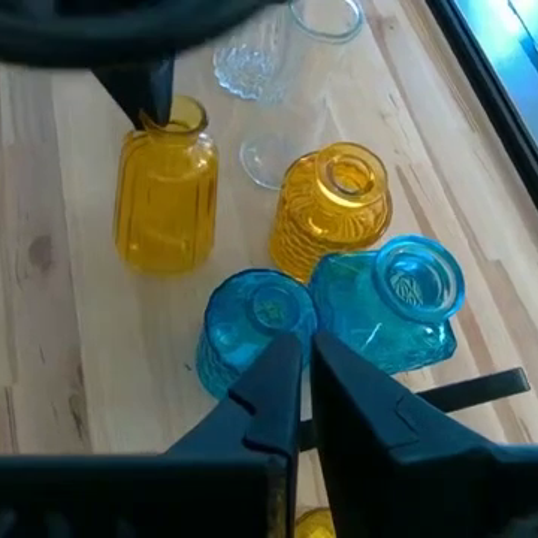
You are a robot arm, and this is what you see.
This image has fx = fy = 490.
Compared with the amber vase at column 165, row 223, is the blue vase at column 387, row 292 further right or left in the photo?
right

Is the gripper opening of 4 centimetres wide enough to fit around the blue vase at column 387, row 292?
no

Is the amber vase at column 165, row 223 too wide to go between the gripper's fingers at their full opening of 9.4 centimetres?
no

